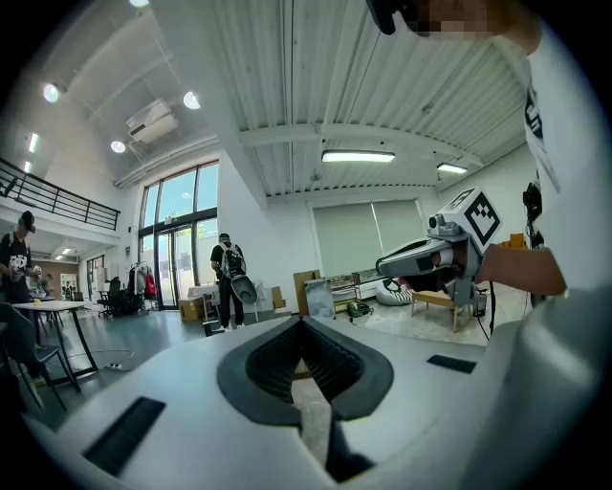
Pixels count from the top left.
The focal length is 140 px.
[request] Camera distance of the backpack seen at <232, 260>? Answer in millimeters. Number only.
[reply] 1929
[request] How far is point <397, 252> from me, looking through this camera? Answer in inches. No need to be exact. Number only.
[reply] 9
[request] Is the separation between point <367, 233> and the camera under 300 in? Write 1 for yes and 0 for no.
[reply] 1
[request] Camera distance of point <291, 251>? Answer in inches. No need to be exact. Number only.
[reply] 130
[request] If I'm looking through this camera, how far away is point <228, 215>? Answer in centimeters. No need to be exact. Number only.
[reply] 323
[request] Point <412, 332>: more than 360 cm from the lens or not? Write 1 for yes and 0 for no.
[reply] 0
